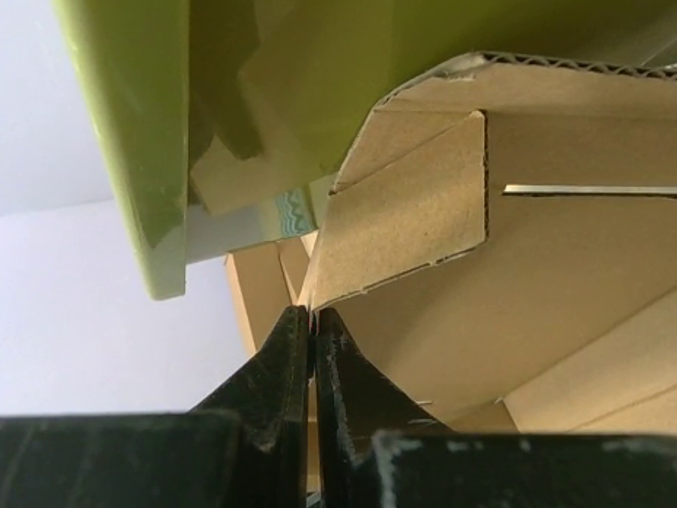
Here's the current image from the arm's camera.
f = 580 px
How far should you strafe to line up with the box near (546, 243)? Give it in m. 0.061 to the right
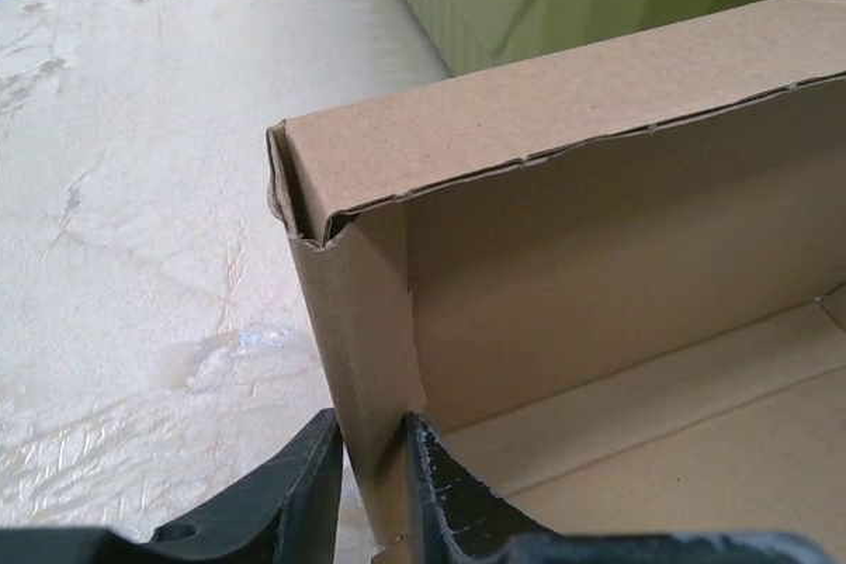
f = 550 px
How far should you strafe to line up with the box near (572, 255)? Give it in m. 0.051 to the right
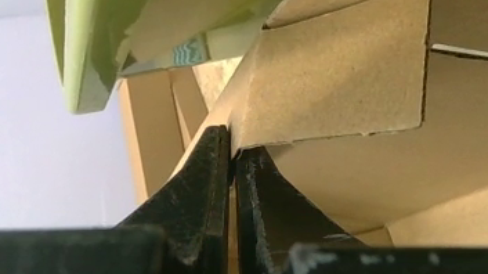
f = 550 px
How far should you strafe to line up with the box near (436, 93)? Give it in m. 0.053 to the right
